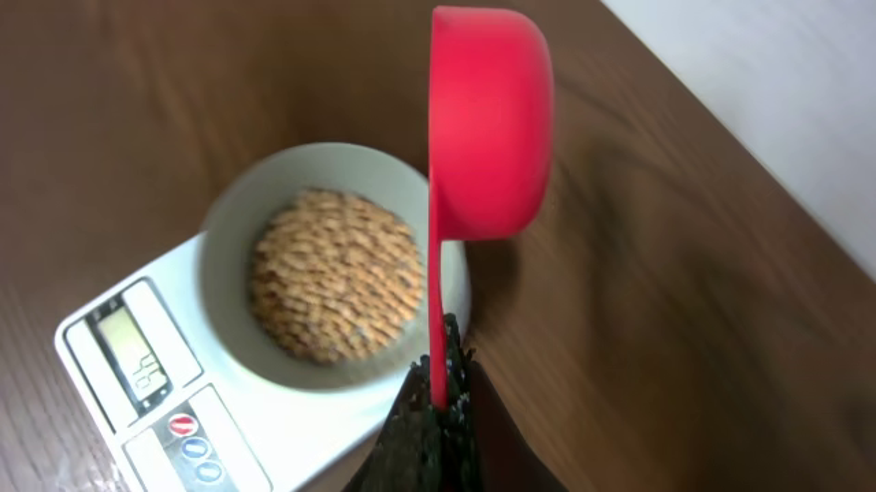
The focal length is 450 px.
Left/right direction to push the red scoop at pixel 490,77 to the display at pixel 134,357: left.
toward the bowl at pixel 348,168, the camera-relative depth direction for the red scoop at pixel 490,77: farther
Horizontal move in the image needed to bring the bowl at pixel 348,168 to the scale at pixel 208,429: left.
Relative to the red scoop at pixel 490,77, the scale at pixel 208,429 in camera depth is farther.
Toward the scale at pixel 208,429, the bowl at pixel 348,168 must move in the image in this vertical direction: down.
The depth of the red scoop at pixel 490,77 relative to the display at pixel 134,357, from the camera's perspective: closer.
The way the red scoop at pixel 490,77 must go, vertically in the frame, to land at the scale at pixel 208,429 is down.
